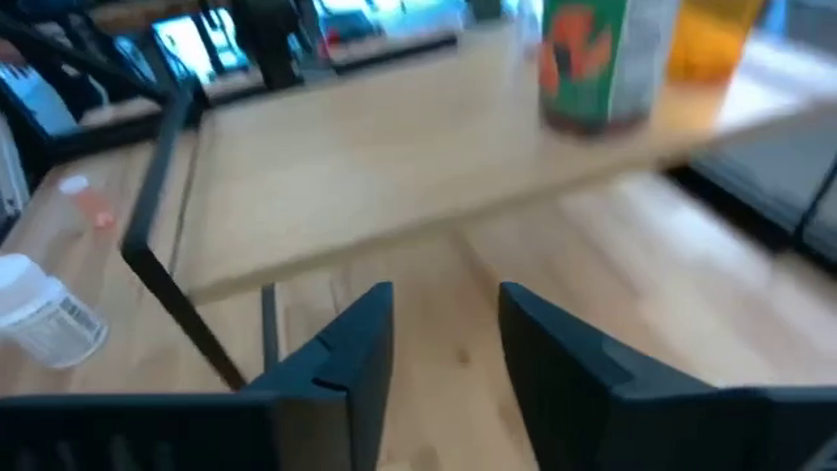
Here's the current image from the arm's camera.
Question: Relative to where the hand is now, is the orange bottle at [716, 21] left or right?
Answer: Right.

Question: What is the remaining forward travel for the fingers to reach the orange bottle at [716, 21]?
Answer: Approx. 6.6 inches.

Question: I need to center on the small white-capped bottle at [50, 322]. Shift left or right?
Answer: Left.

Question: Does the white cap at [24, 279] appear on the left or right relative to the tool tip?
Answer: Left.

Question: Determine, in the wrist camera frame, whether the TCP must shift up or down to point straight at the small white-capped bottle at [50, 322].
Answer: Down.

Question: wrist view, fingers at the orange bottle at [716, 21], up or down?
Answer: Up.

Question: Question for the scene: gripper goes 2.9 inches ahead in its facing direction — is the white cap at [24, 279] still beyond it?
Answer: Yes.

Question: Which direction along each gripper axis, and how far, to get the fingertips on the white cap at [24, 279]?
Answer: 11.7 inches to the left / 3.3 inches down / 7.1 inches forward.

